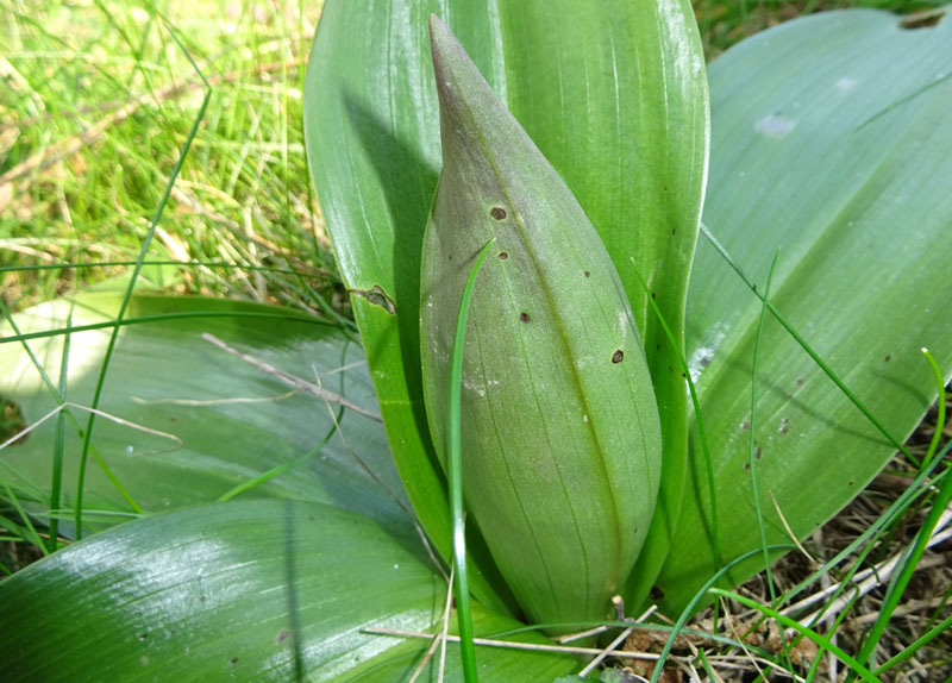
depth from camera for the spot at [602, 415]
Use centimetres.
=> 16.5cm
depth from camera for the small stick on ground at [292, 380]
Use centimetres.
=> 22.6cm
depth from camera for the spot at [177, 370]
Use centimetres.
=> 24.3cm
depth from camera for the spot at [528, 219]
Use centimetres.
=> 15.3cm
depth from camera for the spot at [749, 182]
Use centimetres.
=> 21.1cm
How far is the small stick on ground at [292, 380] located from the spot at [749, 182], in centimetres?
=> 10.6cm
